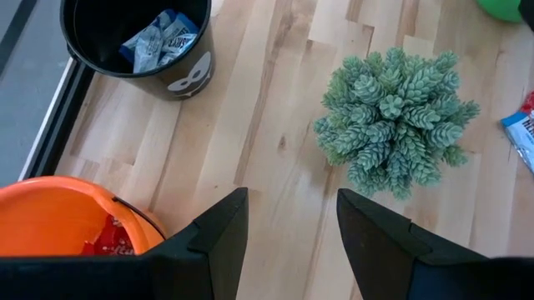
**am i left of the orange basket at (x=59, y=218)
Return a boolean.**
False

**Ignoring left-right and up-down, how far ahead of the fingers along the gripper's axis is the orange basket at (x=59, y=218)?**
13.1 centimeters ahead.

